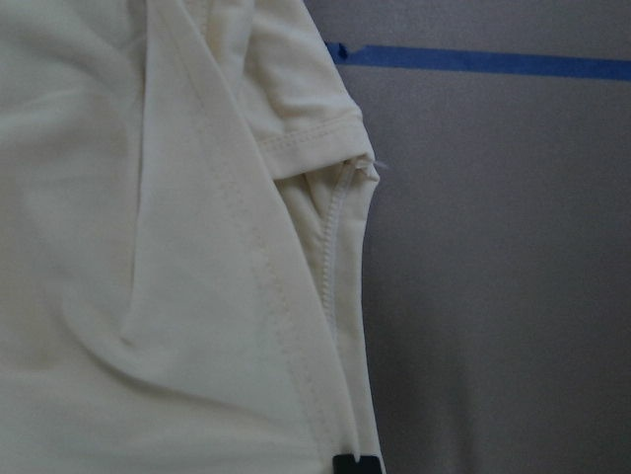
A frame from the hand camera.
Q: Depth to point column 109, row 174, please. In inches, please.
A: 7 in
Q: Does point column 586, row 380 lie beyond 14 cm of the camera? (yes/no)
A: Yes
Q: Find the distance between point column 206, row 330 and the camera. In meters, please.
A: 0.16 m
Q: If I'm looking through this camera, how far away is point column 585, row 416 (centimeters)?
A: 19 cm
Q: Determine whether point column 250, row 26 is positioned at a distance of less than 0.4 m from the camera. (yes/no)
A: Yes
